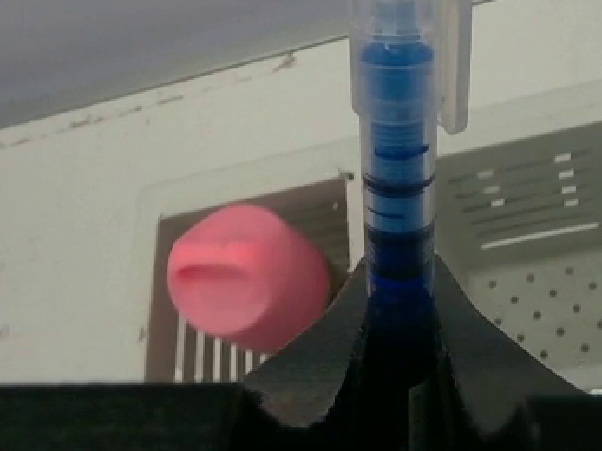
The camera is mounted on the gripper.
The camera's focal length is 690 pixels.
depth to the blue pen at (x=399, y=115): 80 mm
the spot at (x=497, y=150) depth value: 217 mm
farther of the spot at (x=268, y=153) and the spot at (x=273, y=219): the spot at (x=268, y=153)
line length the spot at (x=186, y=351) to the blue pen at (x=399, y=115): 188 mm
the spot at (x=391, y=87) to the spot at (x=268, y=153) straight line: 349 mm
